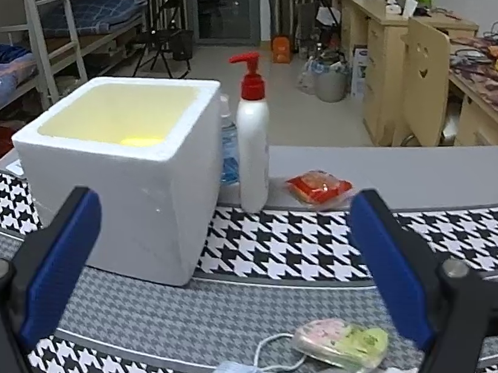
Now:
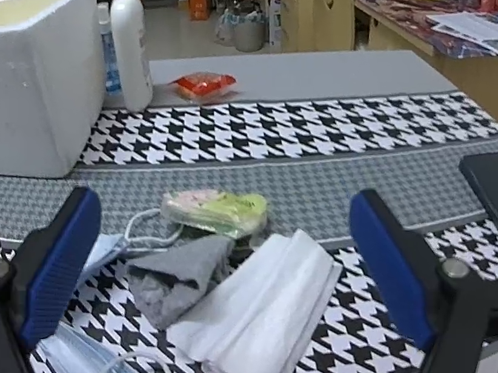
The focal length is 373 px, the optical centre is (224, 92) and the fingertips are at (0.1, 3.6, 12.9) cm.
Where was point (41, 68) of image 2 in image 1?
[175, 193]
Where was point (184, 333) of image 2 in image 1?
out of view
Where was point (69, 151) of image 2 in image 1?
[190, 263]
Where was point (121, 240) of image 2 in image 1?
out of view
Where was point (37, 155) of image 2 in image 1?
[160, 267]
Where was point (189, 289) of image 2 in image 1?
out of view
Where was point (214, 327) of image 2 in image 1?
out of view
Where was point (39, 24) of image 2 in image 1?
[178, 152]
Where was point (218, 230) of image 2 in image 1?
[346, 366]
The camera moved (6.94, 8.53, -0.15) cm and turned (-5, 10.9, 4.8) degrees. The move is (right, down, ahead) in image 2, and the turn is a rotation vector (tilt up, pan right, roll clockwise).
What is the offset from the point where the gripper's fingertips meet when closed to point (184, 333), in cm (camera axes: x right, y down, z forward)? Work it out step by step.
Same point in image 1: out of view, so can't triangulate
Depth ≈ 17.9 cm
Right of the camera ≈ -2.3 cm
Down from the camera ≈ 13.8 cm
Offset = (right, down, depth) - fingertips = (-2.3, 13.8, 17.9) - (0.1, 3.6, 12.9) = (-2.4, 10.2, 5.0) cm
Between the fingers? no
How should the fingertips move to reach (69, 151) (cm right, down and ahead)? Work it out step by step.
Same point in image 1: (190, 263)
Lens distortion: too large to triangulate
Depth ≈ 34.5 cm
Right of the camera ≈ -15.5 cm
Down from the camera ≈ 5.9 cm
Offset = (right, down, depth) - fingertips = (-15.5, 5.9, 34.5) - (0.1, 3.6, 12.9) = (-15.6, 2.3, 21.6) cm
Between the fingers? no
